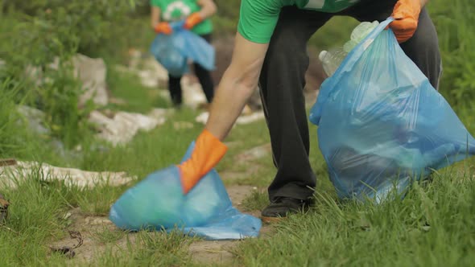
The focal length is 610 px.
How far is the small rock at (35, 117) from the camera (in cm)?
389.2
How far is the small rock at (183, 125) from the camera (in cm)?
495.5
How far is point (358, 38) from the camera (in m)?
2.162
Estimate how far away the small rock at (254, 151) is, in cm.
400.4
